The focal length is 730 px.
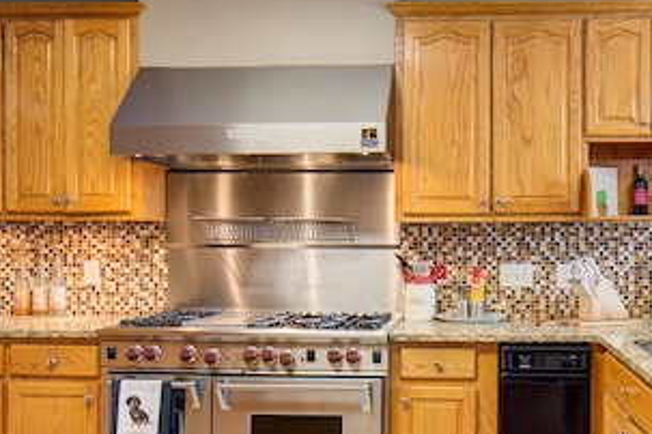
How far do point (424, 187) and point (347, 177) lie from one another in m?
0.48

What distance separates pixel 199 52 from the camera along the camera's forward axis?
3.58 metres

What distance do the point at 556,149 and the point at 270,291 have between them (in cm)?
159

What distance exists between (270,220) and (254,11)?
1007mm

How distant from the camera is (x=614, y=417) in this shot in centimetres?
250

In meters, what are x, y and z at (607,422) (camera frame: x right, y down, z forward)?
(1.07, 0.79, 2.62)

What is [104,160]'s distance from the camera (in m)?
3.65

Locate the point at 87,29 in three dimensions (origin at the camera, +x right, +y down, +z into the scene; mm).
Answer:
(-1085, -881, 3681)

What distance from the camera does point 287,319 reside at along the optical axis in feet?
11.2

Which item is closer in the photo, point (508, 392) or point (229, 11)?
point (508, 392)

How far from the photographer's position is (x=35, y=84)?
12.2 feet

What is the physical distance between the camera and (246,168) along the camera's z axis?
3.77 metres

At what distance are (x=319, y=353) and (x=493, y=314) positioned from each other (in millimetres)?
879

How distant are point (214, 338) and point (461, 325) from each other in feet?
3.48

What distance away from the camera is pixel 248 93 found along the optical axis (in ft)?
11.1

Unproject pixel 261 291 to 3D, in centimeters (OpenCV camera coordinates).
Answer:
(-31, 37, 379)

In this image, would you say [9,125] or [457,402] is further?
[9,125]

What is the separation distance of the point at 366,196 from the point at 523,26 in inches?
43.9

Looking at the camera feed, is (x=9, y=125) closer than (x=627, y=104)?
No

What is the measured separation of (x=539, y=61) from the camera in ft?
10.6

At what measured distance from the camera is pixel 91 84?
3671 millimetres
